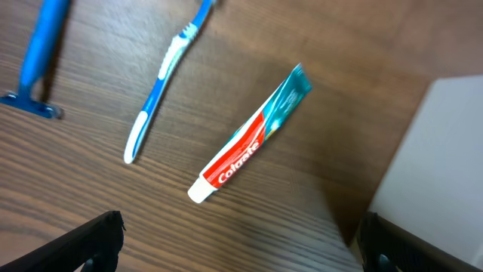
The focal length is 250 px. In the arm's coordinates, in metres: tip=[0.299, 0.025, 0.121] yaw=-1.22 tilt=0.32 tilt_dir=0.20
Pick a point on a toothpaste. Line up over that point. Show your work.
Toothpaste: at (249, 147)
Where the gripper would land: (234, 159)
Offset right in the picture: about 0.012 m
Offset up in the picture: about 0.010 m
Picture right, in the arm's axes = (cos(yaw), sin(yaw)) = (cos(-1.22), sin(-1.22)) = (0.344, -0.939)
Picture up, in the arm's axes = (-sin(yaw), cos(yaw)) = (0.939, 0.344)
Move = offset right * picture right + offset up * picture up = 0.012 * (0.344, -0.939) + 0.010 * (0.939, 0.344) = (0.014, -0.008) m
Goal = tip + move = (0.299, 0.025) + (0.014, -0.008) = (0.313, 0.017) m
Length of the move = sqrt(0.014^2 + (-0.008)^2) = 0.016 m
Lined up to begin with (within 0.02 m)? 0.016 < 0.02, so yes
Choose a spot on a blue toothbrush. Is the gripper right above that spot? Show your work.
Blue toothbrush: at (163, 83)
Where the gripper would land: (234, 159)
Offset right in the picture: about -0.059 m
Offset up in the picture: about 0.062 m
Picture right, in the arm's axes = (cos(yaw), sin(yaw)) = (cos(-1.22), sin(-1.22)) = (0.344, -0.939)
Picture up, in the arm's axes = (-sin(yaw), cos(yaw)) = (0.939, 0.344)
Move = offset right * picture right + offset up * picture up = -0.059 * (0.344, -0.939) + 0.062 * (0.939, 0.344) = (0.038, 0.077) m
Goal = tip + move = (0.299, 0.025) + (0.038, 0.077) = (0.337, 0.102) m
Length of the move = sqrt(0.038^2 + 0.077^2) = 0.086 m
Lined up (within 0.02 m)? 0.086 >= 0.02, so no
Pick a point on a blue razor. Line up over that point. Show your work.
Blue razor: at (38, 61)
Where the gripper would land: (234, 159)
Offset right in the picture: about -0.154 m
Offset up in the picture: about 0.078 m
Picture right, in the arm's axes = (cos(yaw), sin(yaw)) = (cos(-1.22), sin(-1.22)) = (0.344, -0.939)
Picture up, in the arm's axes = (-sin(yaw), cos(yaw)) = (0.939, 0.344)
Move = offset right * picture right + offset up * picture up = -0.154 * (0.344, -0.939) + 0.078 * (0.939, 0.344) = (0.020, 0.171) m
Goal = tip + move = (0.299, 0.025) + (0.020, 0.171) = (0.319, 0.196) m
Length of the move = sqrt(0.020^2 + 0.171^2) = 0.172 m
Lined up to begin with (within 0.02 m)? 0.172 >= 0.02, so no
